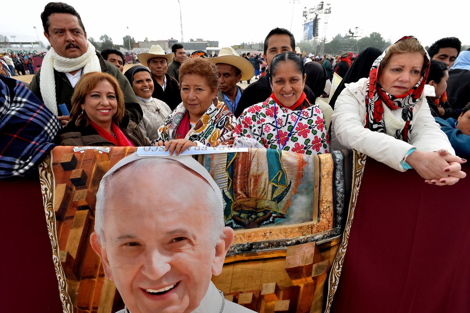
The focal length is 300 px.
the woman's red scarf at <390, 100> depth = 1.31 m.
the woven straw hat at <235, 62> z-depth = 2.11 m.
sensor-to-red scarf on woman's shoulder at <110, 137> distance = 1.39 m.
